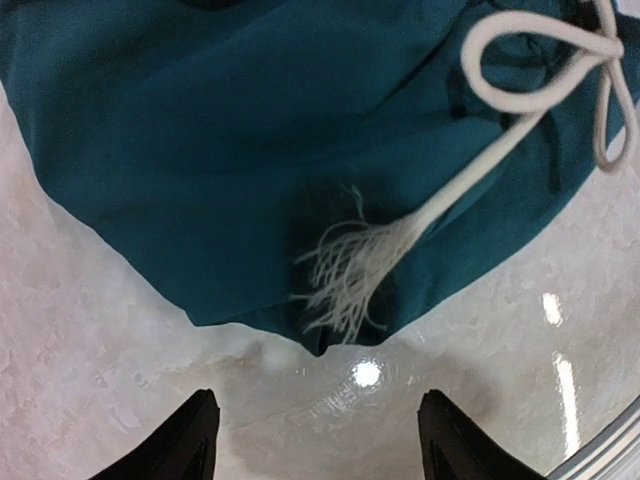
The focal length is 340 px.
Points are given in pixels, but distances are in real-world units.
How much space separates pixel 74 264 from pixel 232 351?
99 mm

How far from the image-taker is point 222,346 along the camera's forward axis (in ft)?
0.519

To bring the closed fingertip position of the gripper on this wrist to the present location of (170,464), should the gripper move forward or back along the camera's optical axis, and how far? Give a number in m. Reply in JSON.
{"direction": "back", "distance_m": 0.034}

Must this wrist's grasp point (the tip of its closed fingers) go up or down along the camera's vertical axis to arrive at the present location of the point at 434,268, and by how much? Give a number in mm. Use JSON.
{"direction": "up", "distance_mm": 37}

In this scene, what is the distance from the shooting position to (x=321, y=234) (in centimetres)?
14.1

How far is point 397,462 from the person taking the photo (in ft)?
0.548

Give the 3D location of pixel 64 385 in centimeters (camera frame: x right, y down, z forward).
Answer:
(-15.7, 9.3, 15.7)

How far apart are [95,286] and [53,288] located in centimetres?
3.3

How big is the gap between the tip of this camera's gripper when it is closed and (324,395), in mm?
75

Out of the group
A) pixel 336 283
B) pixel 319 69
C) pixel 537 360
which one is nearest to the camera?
pixel 319 69

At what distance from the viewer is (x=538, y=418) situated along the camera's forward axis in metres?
0.170

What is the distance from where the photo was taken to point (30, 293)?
5.98 inches

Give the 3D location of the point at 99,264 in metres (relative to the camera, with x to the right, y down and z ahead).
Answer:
(-0.114, 0.015, 0.153)

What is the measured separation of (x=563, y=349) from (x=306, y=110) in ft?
0.665

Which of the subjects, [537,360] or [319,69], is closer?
[319,69]

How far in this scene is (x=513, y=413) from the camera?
0.552ft

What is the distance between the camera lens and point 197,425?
76 millimetres

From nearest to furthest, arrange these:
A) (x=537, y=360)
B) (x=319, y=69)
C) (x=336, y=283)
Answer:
(x=319, y=69), (x=336, y=283), (x=537, y=360)

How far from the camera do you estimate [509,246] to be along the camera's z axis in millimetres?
149

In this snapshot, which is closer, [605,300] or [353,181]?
[353,181]

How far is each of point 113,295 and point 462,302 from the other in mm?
181

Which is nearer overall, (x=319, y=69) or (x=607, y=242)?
(x=319, y=69)

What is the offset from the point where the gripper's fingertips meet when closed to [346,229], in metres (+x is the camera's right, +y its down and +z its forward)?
(0.012, -0.055, 0.047)

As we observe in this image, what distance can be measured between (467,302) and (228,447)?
0.153 meters

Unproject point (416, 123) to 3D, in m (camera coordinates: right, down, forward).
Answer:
(0.039, -0.044, 0.127)

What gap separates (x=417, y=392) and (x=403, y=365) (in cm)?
2.0

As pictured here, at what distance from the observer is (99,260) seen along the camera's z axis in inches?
6.01
